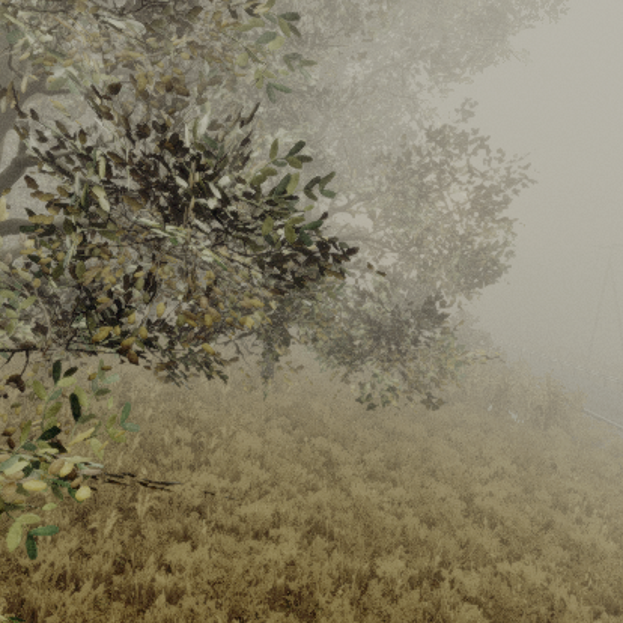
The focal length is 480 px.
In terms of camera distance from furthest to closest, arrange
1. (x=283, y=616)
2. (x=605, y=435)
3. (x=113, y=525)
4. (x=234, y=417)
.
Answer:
(x=605, y=435) > (x=234, y=417) > (x=113, y=525) > (x=283, y=616)

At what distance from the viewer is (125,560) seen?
6429 millimetres

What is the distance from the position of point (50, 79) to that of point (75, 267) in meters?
1.62

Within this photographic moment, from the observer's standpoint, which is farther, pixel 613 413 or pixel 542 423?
pixel 613 413

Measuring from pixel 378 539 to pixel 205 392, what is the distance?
6985mm

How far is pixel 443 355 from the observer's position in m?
11.3

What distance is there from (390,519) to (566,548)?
3289 millimetres

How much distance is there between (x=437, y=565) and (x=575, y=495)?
5187 mm

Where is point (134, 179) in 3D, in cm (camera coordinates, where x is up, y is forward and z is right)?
(119, 424, -159)

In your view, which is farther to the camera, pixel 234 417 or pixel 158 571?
pixel 234 417

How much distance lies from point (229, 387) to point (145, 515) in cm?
689

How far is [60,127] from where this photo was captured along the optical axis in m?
3.99

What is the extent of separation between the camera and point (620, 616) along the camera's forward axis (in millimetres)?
6572

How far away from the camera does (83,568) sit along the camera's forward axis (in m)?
5.62

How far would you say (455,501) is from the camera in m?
9.36

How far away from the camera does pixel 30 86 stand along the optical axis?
20.6 ft

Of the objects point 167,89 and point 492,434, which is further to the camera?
point 492,434

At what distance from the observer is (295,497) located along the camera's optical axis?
8.65 m

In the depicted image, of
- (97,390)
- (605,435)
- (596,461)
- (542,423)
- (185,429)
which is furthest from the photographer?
(605,435)

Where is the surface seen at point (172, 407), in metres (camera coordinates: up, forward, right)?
(-2.19, 11.37, -3.26)

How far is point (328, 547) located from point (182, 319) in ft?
16.1

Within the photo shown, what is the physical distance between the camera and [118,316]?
4755mm

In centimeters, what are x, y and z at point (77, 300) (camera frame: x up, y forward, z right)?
(12, 456, -223)
